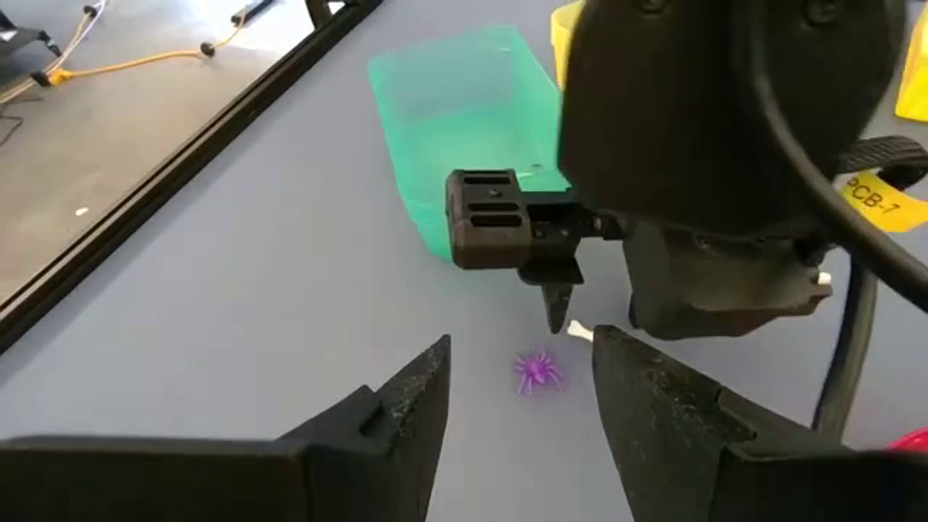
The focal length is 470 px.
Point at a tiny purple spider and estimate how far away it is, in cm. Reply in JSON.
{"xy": [537, 364], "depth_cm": 28.2}
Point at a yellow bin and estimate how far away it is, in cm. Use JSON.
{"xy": [558, 23], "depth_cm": 39.0}
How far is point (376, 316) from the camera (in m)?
0.315
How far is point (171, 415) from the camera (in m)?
0.289
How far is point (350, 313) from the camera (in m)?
0.319
